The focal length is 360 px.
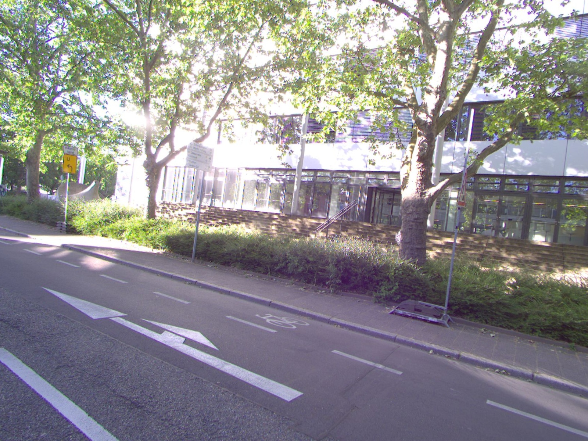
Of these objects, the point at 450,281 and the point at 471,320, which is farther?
the point at 450,281

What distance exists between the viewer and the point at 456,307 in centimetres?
744

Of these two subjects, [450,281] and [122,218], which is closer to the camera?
[450,281]

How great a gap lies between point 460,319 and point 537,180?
18.4 metres

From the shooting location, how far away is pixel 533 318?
667 cm

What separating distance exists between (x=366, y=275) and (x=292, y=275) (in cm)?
229

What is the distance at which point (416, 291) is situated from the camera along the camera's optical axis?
25.7 feet

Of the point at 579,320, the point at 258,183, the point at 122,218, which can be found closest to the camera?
the point at 579,320

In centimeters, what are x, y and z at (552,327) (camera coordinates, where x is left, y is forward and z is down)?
(-473, 650, 188)

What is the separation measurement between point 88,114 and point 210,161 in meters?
14.2

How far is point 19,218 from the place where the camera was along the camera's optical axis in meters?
18.5

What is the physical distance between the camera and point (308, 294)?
859 cm

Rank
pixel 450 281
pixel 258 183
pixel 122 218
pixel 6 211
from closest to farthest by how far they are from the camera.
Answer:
pixel 450 281, pixel 122 218, pixel 6 211, pixel 258 183

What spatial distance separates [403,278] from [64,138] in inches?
880

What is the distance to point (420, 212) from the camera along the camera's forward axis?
850 centimetres

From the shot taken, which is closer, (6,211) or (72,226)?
(72,226)

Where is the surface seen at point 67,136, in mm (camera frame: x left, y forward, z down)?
(13539, 22122, -4848)

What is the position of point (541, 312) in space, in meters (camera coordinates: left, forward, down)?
(-4.76, 6.84, 1.70)

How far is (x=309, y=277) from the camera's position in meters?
9.29

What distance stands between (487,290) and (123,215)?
14.2 metres

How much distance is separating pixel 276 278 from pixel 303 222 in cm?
944

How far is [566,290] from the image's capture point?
7.40m

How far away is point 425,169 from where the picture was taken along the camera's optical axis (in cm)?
858
